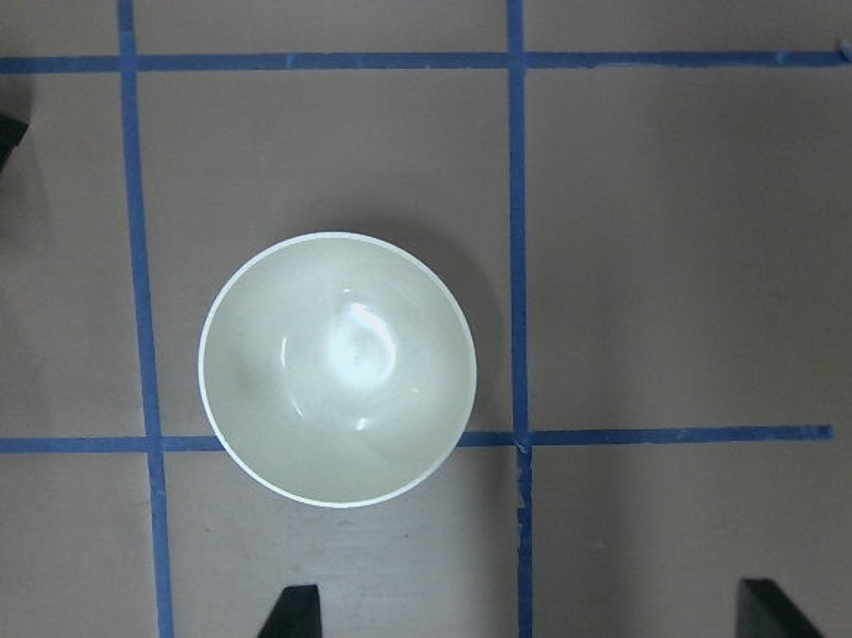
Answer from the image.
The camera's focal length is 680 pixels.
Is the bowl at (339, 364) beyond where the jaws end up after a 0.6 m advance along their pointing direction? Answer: Nope
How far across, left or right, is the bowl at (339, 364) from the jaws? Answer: It comes to 10.0 cm left.
